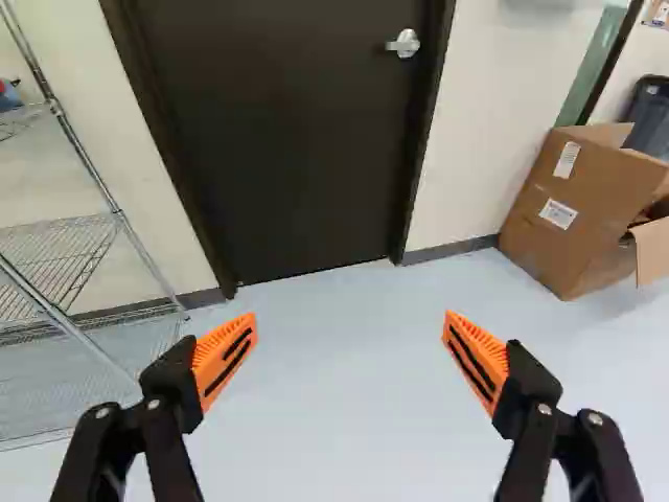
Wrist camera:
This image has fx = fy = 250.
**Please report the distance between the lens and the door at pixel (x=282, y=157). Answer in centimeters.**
101.0 cm.

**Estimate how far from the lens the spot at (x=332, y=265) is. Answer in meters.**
1.456 m.

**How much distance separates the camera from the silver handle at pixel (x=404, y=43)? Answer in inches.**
32.3 in.

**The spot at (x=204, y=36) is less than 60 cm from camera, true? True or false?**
False.

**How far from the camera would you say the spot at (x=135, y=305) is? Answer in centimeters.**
115.2 cm.

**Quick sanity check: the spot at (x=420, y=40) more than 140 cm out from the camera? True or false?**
False.

